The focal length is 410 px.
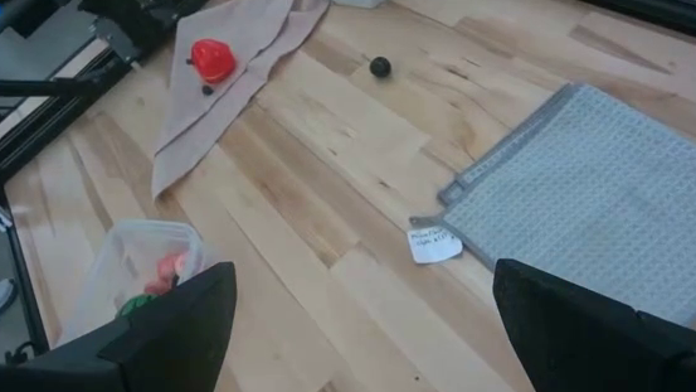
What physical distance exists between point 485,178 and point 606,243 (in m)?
0.113

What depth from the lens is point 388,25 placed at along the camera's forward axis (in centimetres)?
55.3

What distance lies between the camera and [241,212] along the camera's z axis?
0.484 meters

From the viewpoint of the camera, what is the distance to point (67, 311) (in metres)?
0.499

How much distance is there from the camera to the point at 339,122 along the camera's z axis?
0.502 metres

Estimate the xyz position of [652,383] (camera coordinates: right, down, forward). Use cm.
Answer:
(4.6, 2.8, 6.2)

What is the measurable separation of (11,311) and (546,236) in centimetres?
66.7

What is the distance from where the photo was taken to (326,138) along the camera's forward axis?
1.626 ft

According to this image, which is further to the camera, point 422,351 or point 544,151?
point 544,151

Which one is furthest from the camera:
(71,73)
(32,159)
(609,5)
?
(71,73)

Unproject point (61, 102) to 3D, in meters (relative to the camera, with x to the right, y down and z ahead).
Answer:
(-0.517, -0.168, 0.706)

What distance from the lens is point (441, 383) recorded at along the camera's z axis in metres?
0.337

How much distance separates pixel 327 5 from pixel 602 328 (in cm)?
61.9

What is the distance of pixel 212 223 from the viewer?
0.491m

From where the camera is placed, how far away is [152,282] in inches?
17.85

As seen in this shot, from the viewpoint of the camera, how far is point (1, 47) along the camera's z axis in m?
0.947

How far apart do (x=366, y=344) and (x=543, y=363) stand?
0.985 feet

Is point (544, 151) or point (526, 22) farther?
point (526, 22)

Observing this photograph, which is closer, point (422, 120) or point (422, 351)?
point (422, 351)

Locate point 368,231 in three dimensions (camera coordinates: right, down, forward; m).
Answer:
(0.020, 0.036, 0.422)

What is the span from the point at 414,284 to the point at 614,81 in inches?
11.06

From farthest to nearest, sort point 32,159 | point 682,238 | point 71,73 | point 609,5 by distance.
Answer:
point 71,73 > point 32,159 > point 609,5 > point 682,238

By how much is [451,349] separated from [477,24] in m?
0.378
